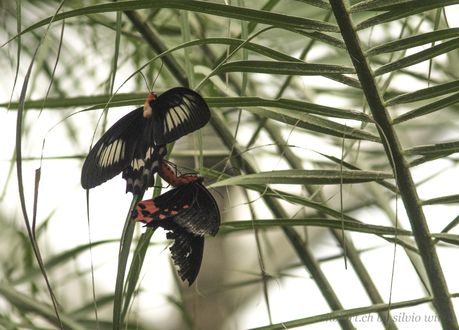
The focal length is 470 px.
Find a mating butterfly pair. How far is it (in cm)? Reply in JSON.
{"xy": [146, 160], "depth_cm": 27.3}
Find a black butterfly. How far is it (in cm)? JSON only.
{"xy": [144, 139], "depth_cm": 28.5}
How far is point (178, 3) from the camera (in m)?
0.293
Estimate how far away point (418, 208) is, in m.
0.366
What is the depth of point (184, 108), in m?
0.271
